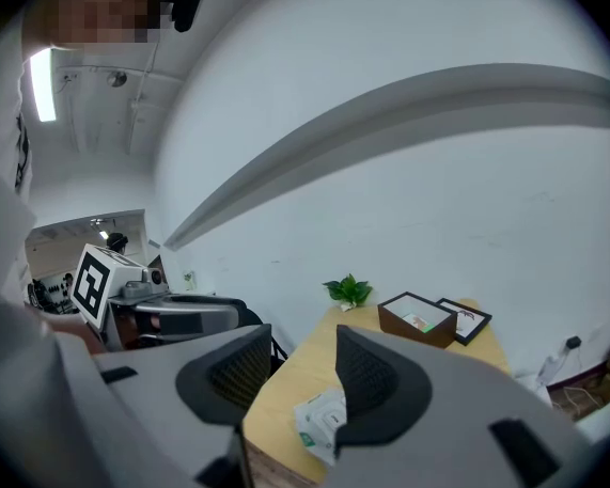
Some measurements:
[request] Say whether the point at (x=257, y=279) sits closer to the lens than the point at (x=379, y=171) does.
[A] Yes [B] No
[reply] [B]
[request] Tell me the distance from the viewpoint to the point at (x=223, y=202).
[A] 223.0 centimeters [B] 112.6 centimeters
[reply] [B]
[request] Need depth of the point at (x=386, y=198) from the camera.
[A] 56.4 centimeters [B] 37.6 centimeters [C] 25.1 centimeters
[reply] [A]
[request] Checking: how far is the point at (x=246, y=341) from my camera right now?
[A] 16.3 centimeters [B] 4.2 centimeters [C] 8.3 centimeters
[reply] [C]
[request] What distance separates the point at (x=279, y=396) from the camera?
[A] 14.8 centimeters [B] 32.2 centimeters [C] 69.9 centimeters
[reply] [B]
[request] the depth at the point at (x=319, y=365)?
[A] 41.1 centimeters [B] 86.2 centimeters
[reply] [A]
[request] How far do you reckon the point at (x=246, y=341) is from the point at (x=379, y=171)?
[A] 15.1 centimeters [B] 31.6 centimeters [C] 66.2 centimeters [D] 7.2 centimeters
[reply] [C]
[request] What distance is there between the point at (x=319, y=365) and the point at (x=386, y=198)?
[A] 163.7 centimeters [B] 61.5 centimeters [C] 100.4 centimeters
[reply] [B]
